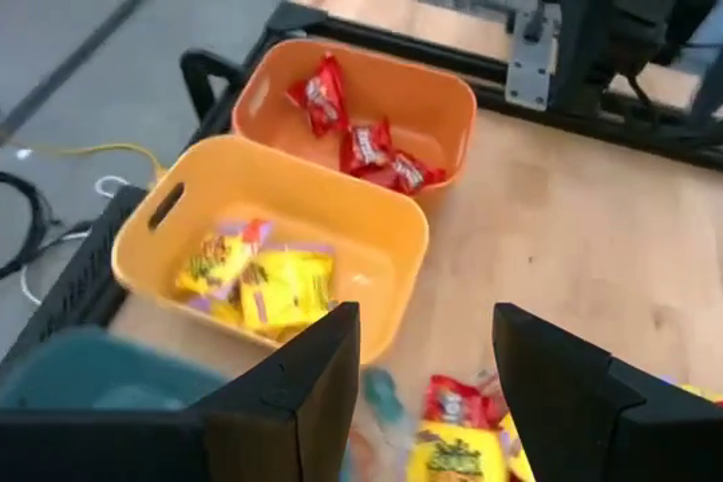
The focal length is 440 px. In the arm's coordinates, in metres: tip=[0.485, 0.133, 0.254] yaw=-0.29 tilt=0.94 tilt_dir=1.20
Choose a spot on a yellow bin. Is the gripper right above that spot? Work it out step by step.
Yellow bin: at (265, 273)
Spot straight below the gripper: (373, 459)
Gap right in the picture ≈ -0.095 m
Gap up in the picture ≈ 0.131 m
Picture right, in the arm's axes = (cos(yaw), sin(yaw)) = (cos(-0.29), sin(-0.29)) = (0.958, -0.286)
Picture up, in the arm's axes = (-sin(yaw), cos(yaw)) = (0.286, 0.958)
Move = gap right × picture right + gap up × picture up = -0.095 × (0.958, -0.286) + 0.131 × (0.286, 0.958) = (-0.054, 0.153) m
Goal = tip + move = (0.485, 0.133) + (-0.054, 0.153) = (0.431, 0.286) m
Distance to move = √((-0.054)² + 0.153²) = 0.162 m
Lined up (within 0.02 m)? 0.162 ≥ 0.02, so no
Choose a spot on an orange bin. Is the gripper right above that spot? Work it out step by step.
Orange bin: at (364, 141)
Spot straight below the gripper: (373, 459)
Gap right in the picture ≈ -0.021 m
Gap up in the picture ≈ 0.291 m
Picture right, in the arm's axes = (cos(yaw), sin(yaw)) = (cos(-0.29), sin(-0.29)) = (0.958, -0.286)
Picture up, in the arm's axes = (-sin(yaw), cos(yaw)) = (0.286, 0.958)
Move = gap right × picture right + gap up × picture up = -0.021 × (0.958, -0.286) + 0.291 × (0.286, 0.958) = (0.063, 0.285) m
Goal = tip + move = (0.485, 0.133) + (0.063, 0.285) = (0.548, 0.418) m
Distance to move = √(0.063² + 0.285²) = 0.292 m
Lined up (within 0.02 m)? 0.292 ≥ 0.02, so no
